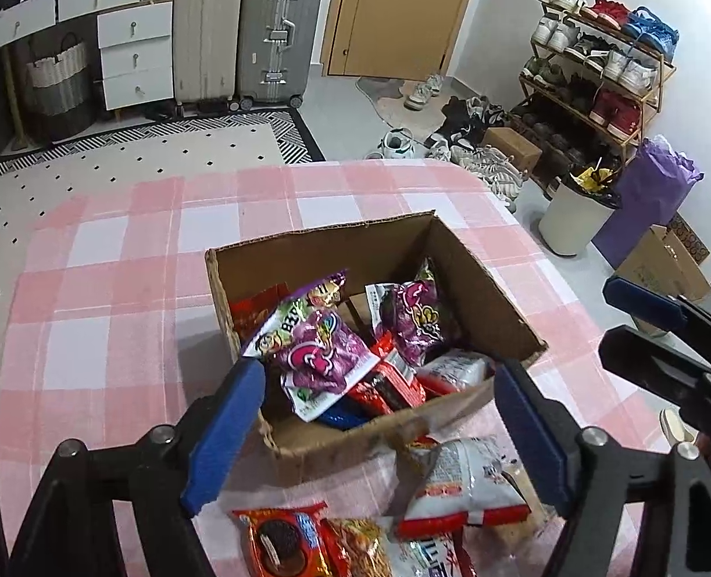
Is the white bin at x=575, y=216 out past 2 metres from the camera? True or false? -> false
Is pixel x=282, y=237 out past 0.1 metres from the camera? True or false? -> true
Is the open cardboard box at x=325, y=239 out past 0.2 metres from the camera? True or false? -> true
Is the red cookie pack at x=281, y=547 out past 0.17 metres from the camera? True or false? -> true
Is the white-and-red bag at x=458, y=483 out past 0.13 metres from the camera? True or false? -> true
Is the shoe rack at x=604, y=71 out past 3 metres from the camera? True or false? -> false
